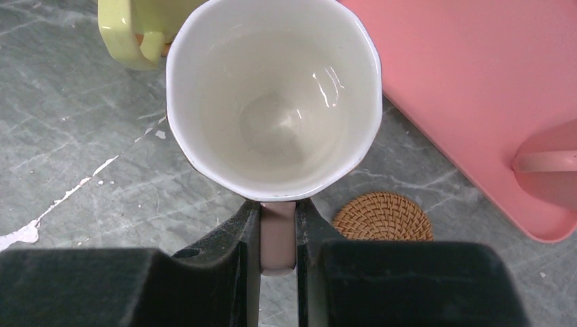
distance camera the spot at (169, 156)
~243 millimeters
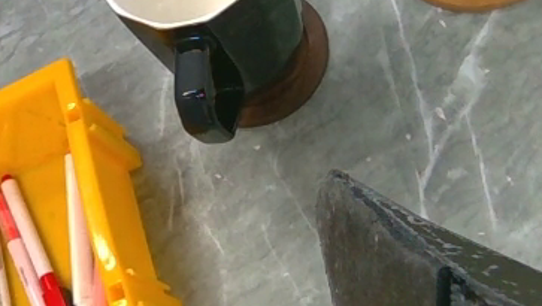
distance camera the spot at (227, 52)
~284 millimeters
